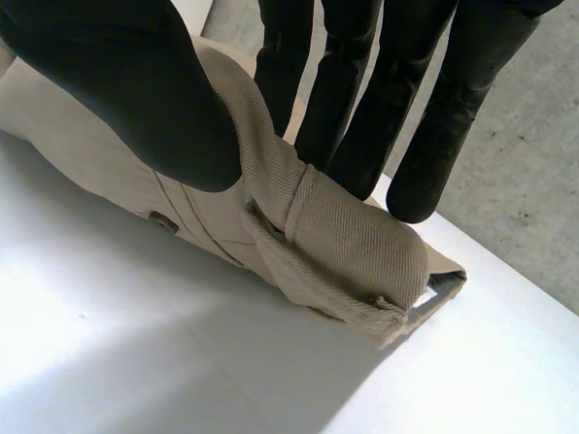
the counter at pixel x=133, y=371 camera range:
17cm
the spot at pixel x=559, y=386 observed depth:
35cm
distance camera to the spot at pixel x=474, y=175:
61cm
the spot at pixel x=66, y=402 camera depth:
15cm
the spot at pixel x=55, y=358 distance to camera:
16cm
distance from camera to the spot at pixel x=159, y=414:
16cm
